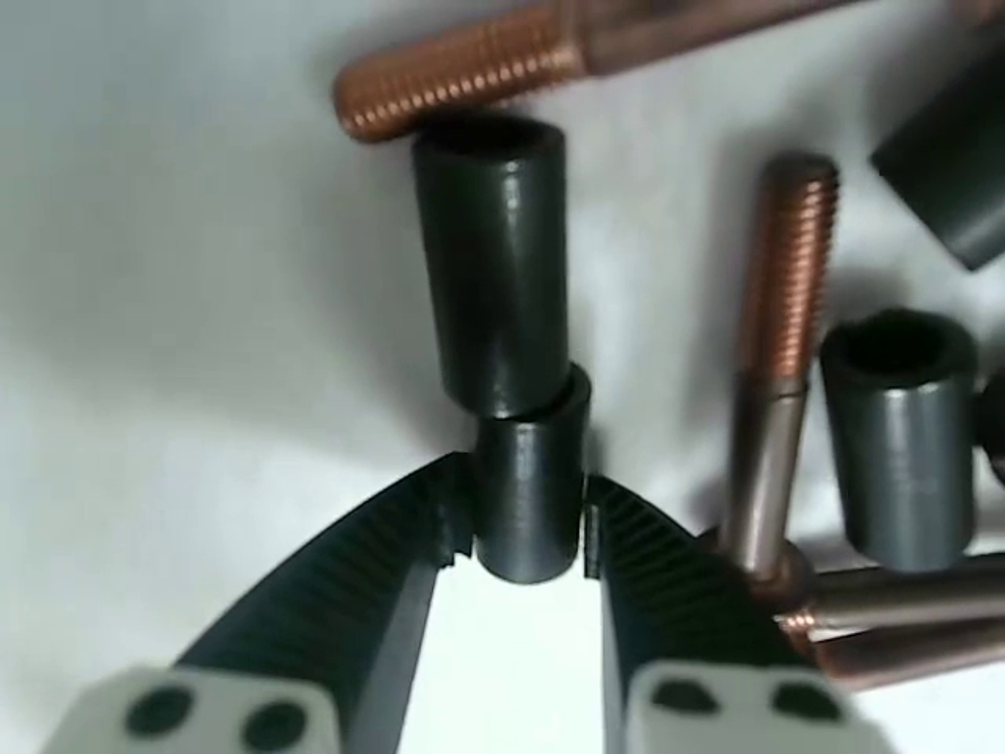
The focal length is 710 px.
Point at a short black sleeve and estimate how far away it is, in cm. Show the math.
Location: (533, 473)
Edge pixels: (475, 469), (583, 477)
Apparent span = √((583 − 475)² + (477 − 469)²) = 108 px
True span ≈ 1.8 cm
Depth = focal length × true span / apparent span = 710 × 1.8 / 108 = 11.8 cm
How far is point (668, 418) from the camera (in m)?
0.130
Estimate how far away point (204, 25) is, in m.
0.103
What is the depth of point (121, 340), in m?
0.132
